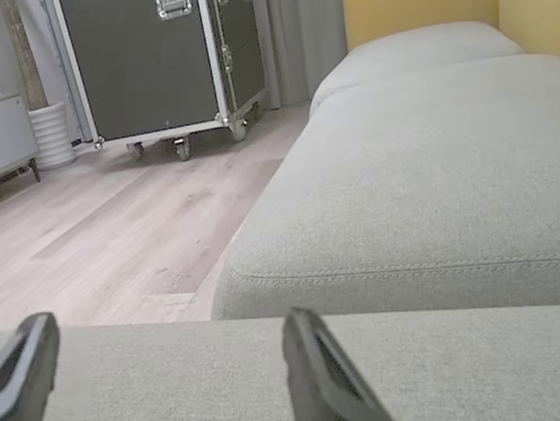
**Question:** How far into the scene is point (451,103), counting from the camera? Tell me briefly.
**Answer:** Somewhere near 100.2 cm.

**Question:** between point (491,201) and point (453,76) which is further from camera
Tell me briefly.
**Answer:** Looks like point (453,76).

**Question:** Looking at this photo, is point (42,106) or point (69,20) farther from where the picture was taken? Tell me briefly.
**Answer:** Point (42,106) lies farther out.

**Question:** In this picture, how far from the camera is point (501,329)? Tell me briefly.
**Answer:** I'd estimate 36.0 cm.

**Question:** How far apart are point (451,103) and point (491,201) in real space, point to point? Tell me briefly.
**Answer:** Around 44.3 cm.

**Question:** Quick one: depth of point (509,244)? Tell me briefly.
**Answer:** Around 54.4 cm.

